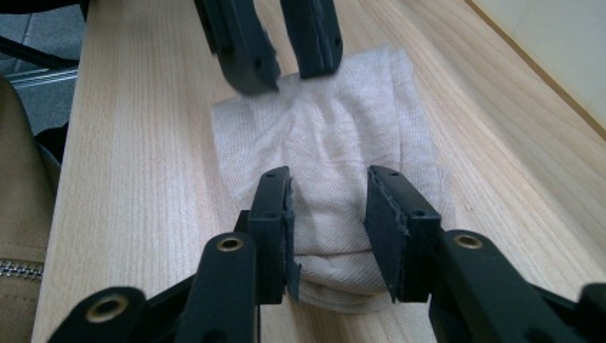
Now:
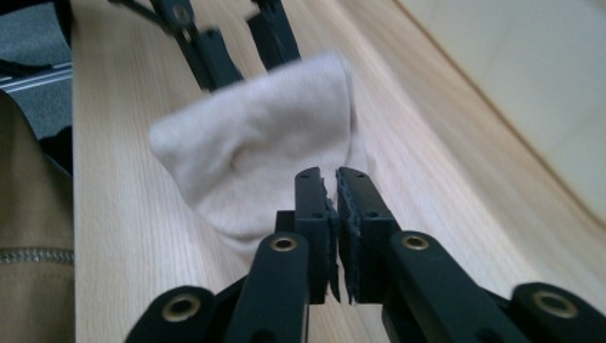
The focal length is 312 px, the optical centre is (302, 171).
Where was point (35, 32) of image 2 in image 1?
[75, 27]
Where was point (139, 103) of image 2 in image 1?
[150, 102]
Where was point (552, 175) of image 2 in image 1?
out of view
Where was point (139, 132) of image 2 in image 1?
[145, 137]
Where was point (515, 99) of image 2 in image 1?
out of view
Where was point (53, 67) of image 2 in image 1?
hidden
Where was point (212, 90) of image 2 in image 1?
moved
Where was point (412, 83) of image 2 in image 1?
[492, 99]
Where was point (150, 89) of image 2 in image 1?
[166, 85]
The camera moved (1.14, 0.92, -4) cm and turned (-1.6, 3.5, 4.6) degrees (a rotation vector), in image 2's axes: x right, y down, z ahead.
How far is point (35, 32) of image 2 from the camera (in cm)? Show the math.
Same point in image 1: (75, 27)
Lens distortion: small
Without the rotation = (75, 27) rotated by (1.6, -3.5, -4.6) degrees = (29, 30)
Disparity in x = 29 - 35 = -6 px, too small to triangulate
Estimated depth: about 121.9 cm
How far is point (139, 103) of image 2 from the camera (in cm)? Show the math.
Same point in image 1: (150, 102)
Lens distortion: small
Without the rotation = (150, 102) rotated by (1.6, -3.5, -4.6) degrees = (119, 104)
Disparity in x = 119 - 139 = -20 px
Pixels from centre = 119 - 302 = -183 px
Depth = (focal length * move right - pixels from centre * move ahead) / disparity = (312 * 1.14 - (-183) * (-4)) / (-20) = (355.68 - 732) / (-20) = -376.32 / (-20) = 18.8 cm
